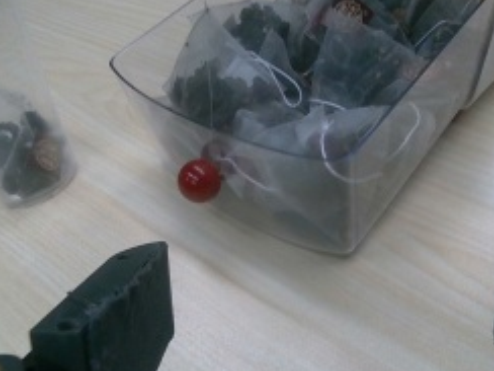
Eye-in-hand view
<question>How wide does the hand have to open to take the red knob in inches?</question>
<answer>0.7</answer>
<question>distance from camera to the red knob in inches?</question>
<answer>6.8</answer>
